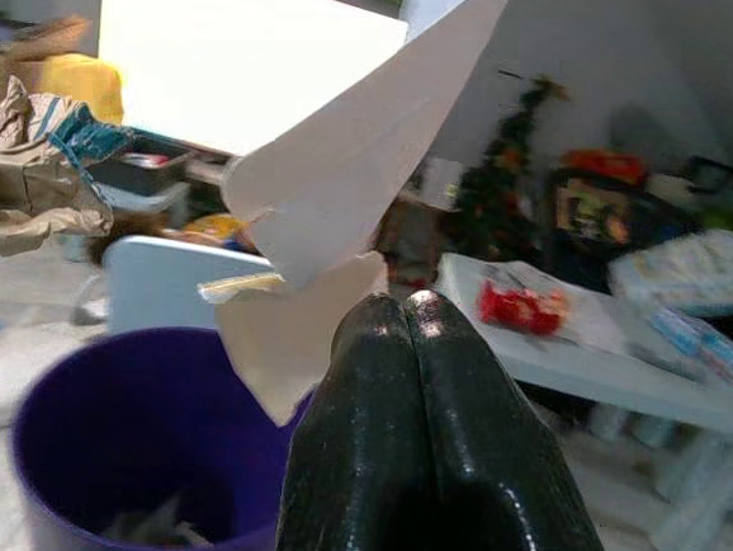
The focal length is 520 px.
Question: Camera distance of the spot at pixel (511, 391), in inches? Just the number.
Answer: 2.6

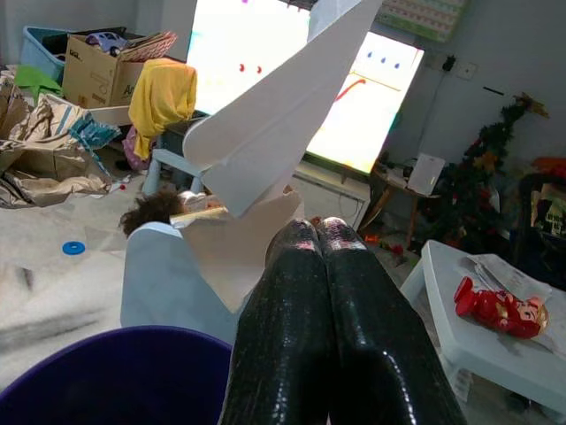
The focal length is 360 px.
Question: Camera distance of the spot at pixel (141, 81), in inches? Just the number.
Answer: 53.8

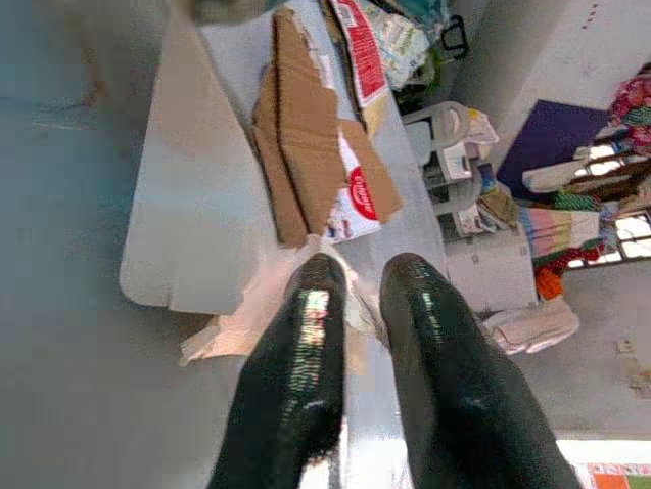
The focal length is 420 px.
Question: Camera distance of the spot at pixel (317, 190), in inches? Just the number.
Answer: 7.4

